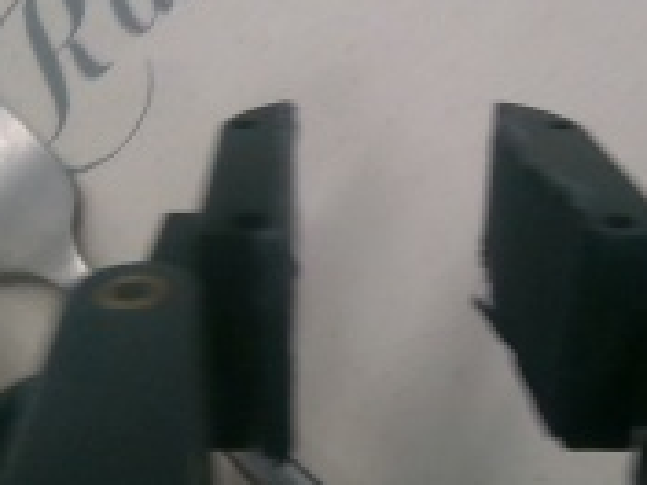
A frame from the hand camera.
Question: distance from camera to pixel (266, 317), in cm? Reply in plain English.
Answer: 8.4 cm, roughly.

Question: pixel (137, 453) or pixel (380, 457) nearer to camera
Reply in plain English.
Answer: Pixel (137, 453) is closer.

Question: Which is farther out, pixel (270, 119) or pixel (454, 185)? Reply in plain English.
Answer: It's pixel (454, 185).

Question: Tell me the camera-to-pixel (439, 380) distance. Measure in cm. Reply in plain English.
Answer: It's 13.3 cm away.

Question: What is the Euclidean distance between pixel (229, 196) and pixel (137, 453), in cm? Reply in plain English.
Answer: Around 3.6 cm, point to point.

